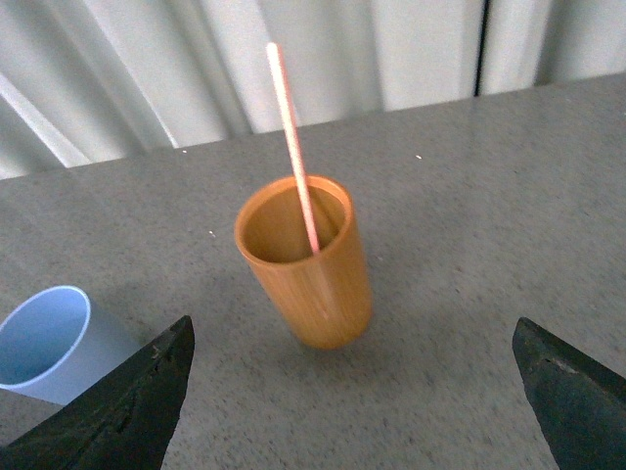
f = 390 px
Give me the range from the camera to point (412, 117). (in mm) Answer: 505 millimetres.
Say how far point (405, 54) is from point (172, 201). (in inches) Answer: 13.5 inches.
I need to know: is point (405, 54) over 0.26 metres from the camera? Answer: Yes.
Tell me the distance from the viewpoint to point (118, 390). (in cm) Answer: 7.1 centimetres.
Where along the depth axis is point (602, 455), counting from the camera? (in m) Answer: 0.073 metres.
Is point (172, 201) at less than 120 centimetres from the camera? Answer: Yes.
